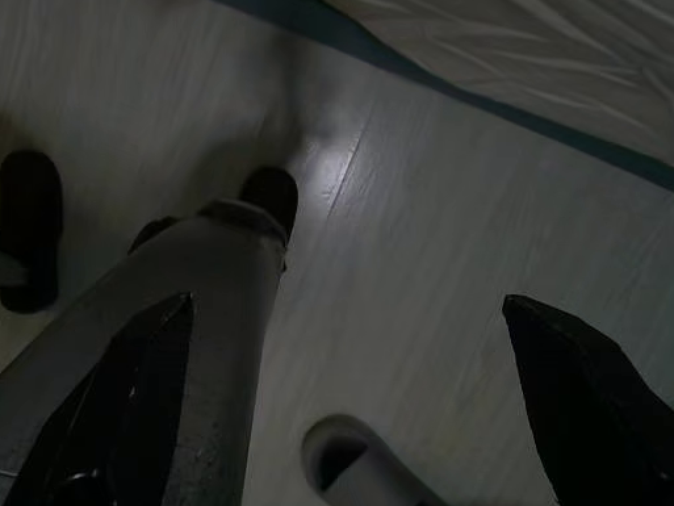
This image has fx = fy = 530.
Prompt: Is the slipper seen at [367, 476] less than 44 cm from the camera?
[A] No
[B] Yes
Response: A

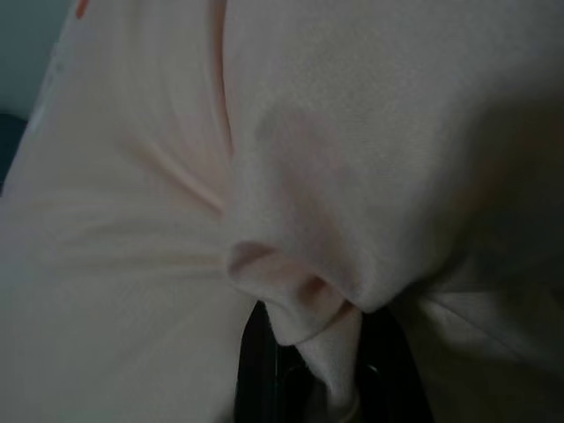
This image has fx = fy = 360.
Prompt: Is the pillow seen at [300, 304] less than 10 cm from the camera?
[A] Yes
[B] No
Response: A

